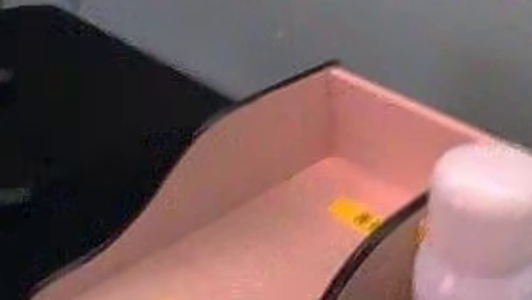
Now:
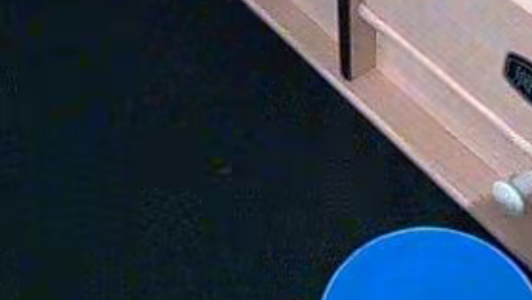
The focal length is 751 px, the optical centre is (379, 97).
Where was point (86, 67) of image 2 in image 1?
out of view
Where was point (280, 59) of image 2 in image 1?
out of view
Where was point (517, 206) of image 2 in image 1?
out of view
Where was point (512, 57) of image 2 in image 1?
out of view
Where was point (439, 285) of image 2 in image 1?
out of view
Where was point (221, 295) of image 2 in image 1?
out of view
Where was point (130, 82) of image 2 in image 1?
out of view
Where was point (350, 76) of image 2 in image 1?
out of view
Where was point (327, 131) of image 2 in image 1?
out of view
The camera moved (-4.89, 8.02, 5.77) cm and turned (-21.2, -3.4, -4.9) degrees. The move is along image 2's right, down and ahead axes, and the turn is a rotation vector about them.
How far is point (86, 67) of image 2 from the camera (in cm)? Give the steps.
Match in image 1: out of view, so can't triangulate
Estimated depth ≈ 29.3 cm
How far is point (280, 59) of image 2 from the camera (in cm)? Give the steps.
Match in image 1: out of view, so can't triangulate
Estimated depth ≈ 29.7 cm
